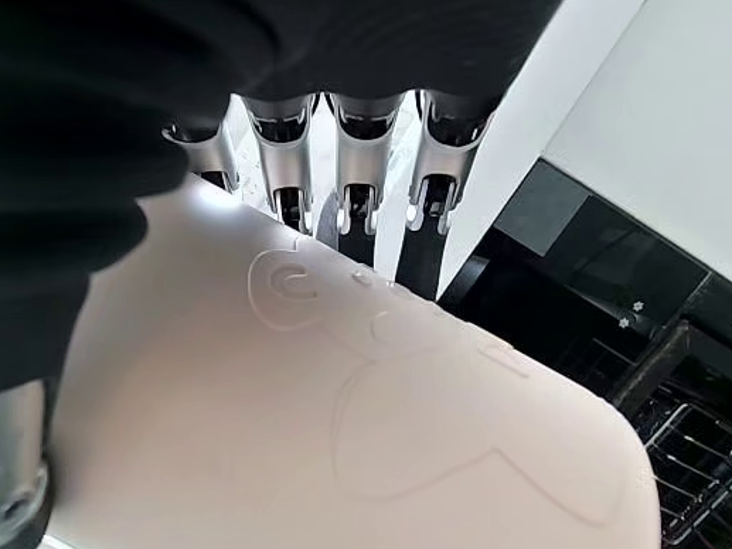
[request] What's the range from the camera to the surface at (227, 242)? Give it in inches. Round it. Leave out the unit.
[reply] 3
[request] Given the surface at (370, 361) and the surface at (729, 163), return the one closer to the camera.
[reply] surface at (370, 361)
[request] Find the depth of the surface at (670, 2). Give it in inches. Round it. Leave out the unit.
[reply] 7
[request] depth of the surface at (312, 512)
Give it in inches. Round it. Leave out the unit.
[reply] 3
